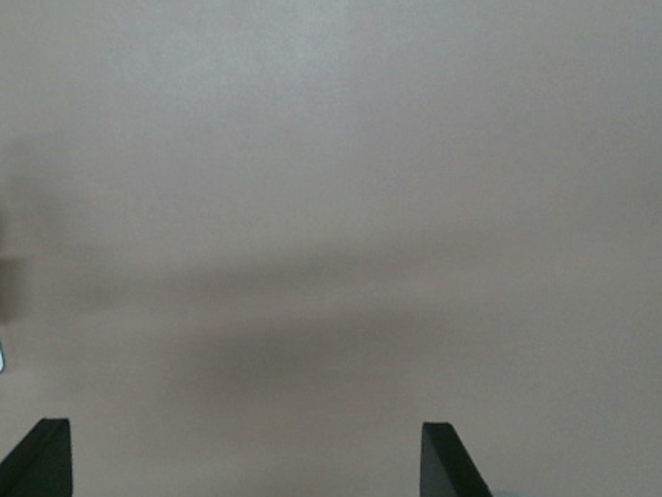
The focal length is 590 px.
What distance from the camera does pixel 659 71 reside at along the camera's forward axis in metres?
0.54

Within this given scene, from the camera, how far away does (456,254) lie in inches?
22.22

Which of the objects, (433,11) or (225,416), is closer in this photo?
(433,11)

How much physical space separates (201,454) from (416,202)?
12.81 inches

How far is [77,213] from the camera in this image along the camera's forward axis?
0.53m

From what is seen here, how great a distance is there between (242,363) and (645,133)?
1.409ft

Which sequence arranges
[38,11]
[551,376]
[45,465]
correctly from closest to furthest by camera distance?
[45,465] → [38,11] → [551,376]

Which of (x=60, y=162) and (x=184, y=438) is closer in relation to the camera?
(x=60, y=162)

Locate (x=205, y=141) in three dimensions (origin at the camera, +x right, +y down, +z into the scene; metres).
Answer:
(-0.114, -0.097, 0.526)

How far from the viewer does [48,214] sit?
531 mm

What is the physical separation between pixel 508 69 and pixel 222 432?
435 millimetres

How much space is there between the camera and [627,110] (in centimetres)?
54.5

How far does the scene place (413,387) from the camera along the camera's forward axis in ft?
1.94

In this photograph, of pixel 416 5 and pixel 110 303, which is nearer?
pixel 416 5

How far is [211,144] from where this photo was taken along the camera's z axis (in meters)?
0.53

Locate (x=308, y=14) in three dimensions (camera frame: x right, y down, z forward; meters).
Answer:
(-0.020, -0.205, 0.507)

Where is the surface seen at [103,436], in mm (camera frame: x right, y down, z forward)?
(-226, 186, 582)

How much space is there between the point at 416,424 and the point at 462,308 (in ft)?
0.41

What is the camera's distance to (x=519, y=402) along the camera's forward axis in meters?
0.60

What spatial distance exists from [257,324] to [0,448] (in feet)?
0.95

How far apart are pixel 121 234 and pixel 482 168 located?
33.8 centimetres

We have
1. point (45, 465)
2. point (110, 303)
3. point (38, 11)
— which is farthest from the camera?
point (110, 303)

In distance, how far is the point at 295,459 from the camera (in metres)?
0.60
